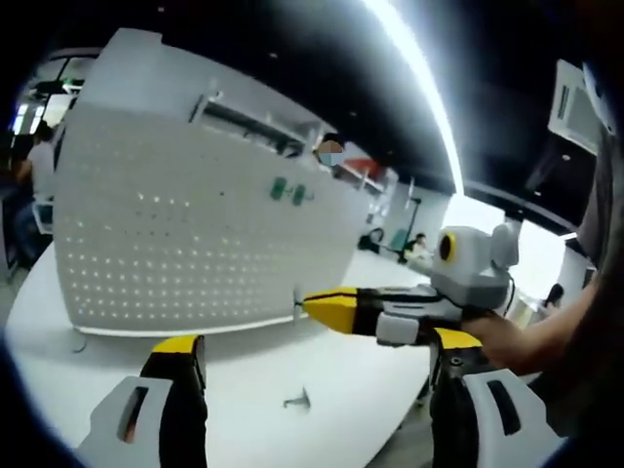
Given 600 millimetres, is the white pegboard seen at (195,244) nearer the camera than that?
(A) No
(B) Yes
B
What's the z-distance of the point at (390,77) from the camera?
(A) 1001 millimetres
(B) 1917 millimetres
B
How much more depth does the point at (218,265) have than the white table seen at (253,390)?
(A) 72 millimetres
(B) 149 millimetres
(C) 637 millimetres
(D) 308 millimetres
A
How far is the point at (344,239) from me, looking through this camera?
(A) 563 millimetres
(B) 281 millimetres
A
Does the point at (461,155) or the point at (402,339) sit farther from the camera?
(A) the point at (402,339)
(B) the point at (461,155)
B
Find the distance between the point at (259,193) and the camera.
(A) 167 millimetres
(B) 723 millimetres
(C) 1504 millimetres
(D) 347 millimetres
D
What's the depth to the point at (228,396)?
(A) 92 millimetres
(B) 58 millimetres
(C) 147 millimetres
(D) 234 millimetres
D
